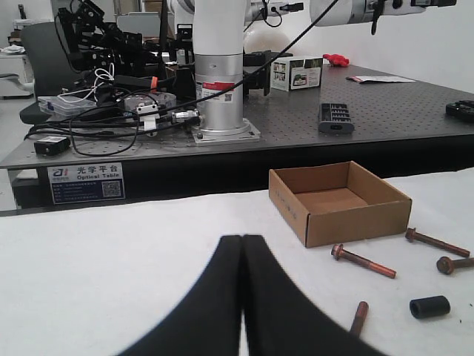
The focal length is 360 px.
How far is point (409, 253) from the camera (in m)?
0.47
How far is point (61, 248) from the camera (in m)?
0.48
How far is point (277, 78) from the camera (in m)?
1.19
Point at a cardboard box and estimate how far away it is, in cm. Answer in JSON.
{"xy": [338, 203], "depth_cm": 57.8}
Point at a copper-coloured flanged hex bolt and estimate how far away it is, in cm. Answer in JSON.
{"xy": [338, 251], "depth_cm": 44.7}
